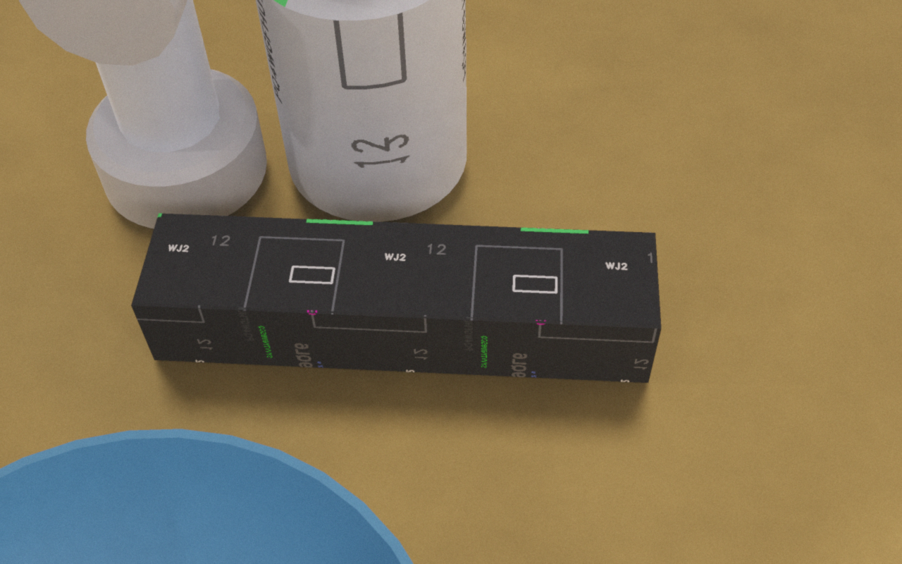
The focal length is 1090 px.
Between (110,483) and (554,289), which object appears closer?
(110,483)

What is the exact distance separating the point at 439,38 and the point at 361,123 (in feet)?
0.14

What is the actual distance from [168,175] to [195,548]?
154 millimetres

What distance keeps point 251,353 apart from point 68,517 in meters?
0.09

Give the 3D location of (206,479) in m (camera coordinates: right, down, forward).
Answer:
(-0.076, 0.062, 0.342)

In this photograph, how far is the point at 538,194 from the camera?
469 mm

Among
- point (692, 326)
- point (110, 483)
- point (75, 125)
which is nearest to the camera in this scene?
point (110, 483)

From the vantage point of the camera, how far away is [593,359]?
0.40 metres

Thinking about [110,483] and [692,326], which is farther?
[692,326]

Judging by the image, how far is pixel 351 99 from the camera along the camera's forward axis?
0.40 m

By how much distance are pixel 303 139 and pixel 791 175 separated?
0.689 feet

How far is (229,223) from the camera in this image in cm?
41.3

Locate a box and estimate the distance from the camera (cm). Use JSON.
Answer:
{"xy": [401, 297], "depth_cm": 39.1}

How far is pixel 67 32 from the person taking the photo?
381 mm

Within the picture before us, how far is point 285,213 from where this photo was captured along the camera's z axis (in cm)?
46.5

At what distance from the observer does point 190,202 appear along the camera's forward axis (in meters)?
0.44

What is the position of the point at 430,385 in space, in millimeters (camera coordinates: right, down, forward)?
(-8, 39, 412)

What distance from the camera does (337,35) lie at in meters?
0.38
